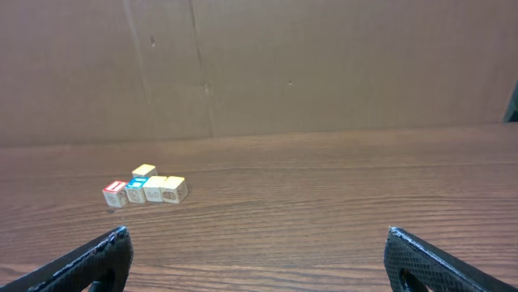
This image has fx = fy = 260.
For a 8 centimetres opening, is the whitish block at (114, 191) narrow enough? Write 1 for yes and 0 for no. 1
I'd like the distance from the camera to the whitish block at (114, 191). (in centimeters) 41.3
